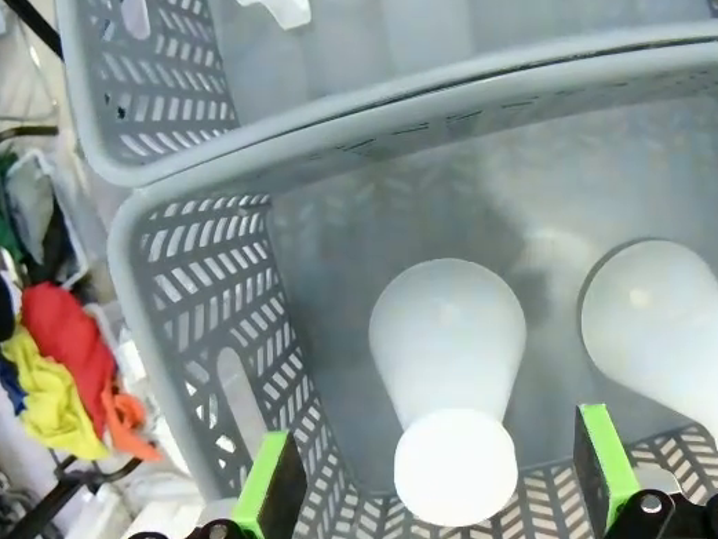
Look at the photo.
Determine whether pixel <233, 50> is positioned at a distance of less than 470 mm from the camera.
Yes
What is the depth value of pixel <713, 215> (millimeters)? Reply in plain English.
Pixel <713, 215> sits about 232 mm away.
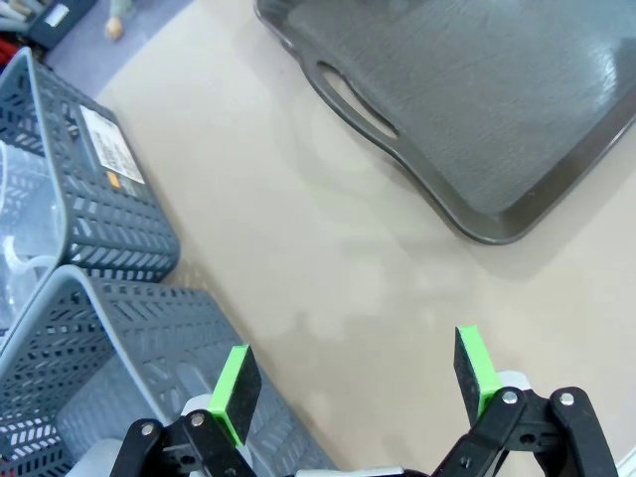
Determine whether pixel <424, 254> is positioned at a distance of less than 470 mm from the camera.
Yes
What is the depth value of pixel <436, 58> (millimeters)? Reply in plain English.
Pixel <436, 58> sits about 240 mm away.
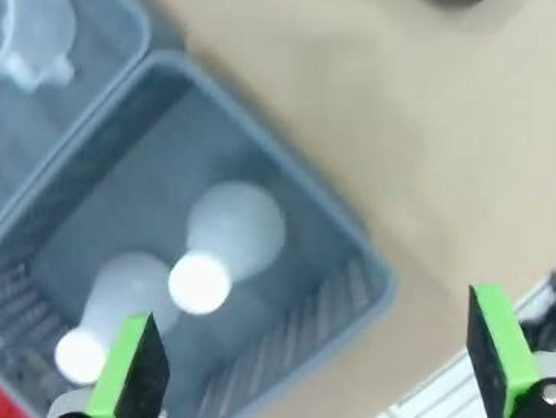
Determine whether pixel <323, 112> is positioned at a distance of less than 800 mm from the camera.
Yes
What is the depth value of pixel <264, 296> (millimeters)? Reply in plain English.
Pixel <264, 296> sits about 493 mm away.
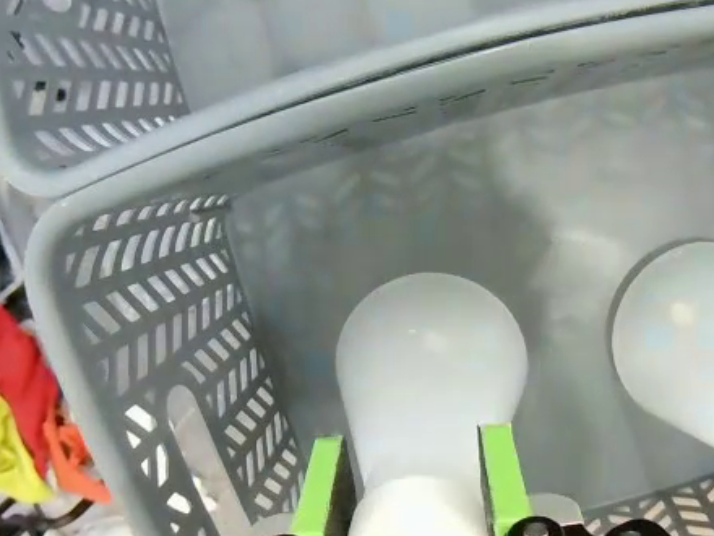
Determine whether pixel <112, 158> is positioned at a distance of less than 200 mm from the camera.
Yes
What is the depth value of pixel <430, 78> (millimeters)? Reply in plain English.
Pixel <430, 78> sits about 123 mm away.
